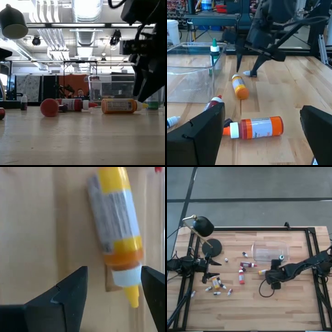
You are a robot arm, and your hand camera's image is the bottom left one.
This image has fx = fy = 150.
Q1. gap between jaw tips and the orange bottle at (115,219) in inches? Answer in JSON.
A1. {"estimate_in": 1.6}

